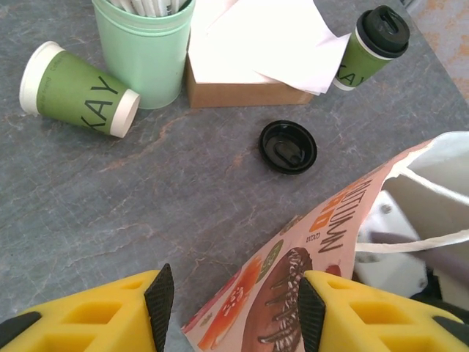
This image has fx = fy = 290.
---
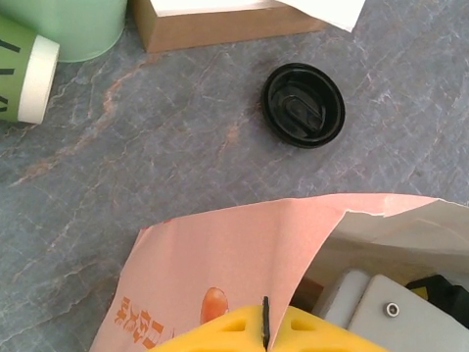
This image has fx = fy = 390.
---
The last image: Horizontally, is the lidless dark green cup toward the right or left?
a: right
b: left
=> b
